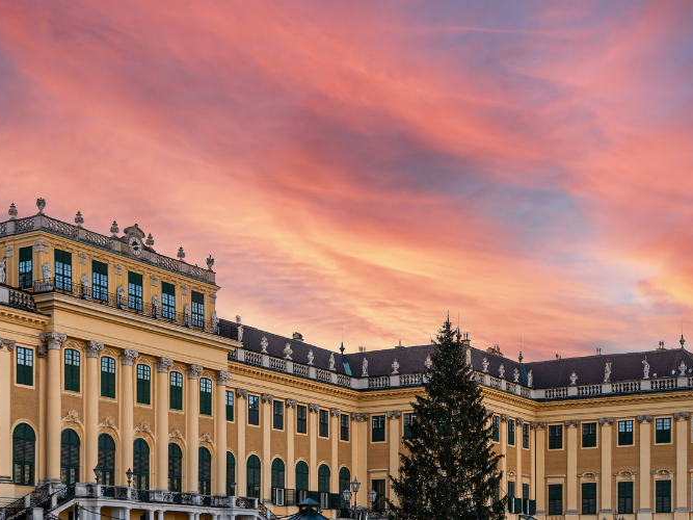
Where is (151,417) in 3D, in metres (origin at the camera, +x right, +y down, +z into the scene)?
(-10.59, 8.54, 64.64)

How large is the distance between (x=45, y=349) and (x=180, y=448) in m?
11.8

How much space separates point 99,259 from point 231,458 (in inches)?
705

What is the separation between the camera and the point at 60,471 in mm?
57728

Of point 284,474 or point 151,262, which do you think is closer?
point 151,262

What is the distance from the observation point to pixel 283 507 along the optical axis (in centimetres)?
7815

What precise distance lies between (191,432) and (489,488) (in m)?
18.0

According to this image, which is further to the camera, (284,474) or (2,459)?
(284,474)

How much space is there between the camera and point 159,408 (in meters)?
65.0

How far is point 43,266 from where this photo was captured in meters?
58.2

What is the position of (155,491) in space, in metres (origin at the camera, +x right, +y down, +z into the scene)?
(-9.98, 12.07, 62.21)

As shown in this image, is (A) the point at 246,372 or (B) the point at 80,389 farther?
(A) the point at 246,372

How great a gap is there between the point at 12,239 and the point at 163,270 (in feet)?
31.4

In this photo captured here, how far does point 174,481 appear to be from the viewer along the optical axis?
2599 inches

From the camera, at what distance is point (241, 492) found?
74121 millimetres

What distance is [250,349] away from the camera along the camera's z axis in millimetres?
78436

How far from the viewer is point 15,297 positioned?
57.1m

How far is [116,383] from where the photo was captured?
6231 centimetres

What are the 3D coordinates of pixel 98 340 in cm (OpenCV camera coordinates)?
(-1264, 410, 6062)

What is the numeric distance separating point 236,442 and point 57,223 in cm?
2114

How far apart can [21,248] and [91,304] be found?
176 inches

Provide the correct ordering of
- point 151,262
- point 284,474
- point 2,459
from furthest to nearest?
point 284,474, point 151,262, point 2,459

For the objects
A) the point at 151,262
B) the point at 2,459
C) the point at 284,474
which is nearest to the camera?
the point at 2,459
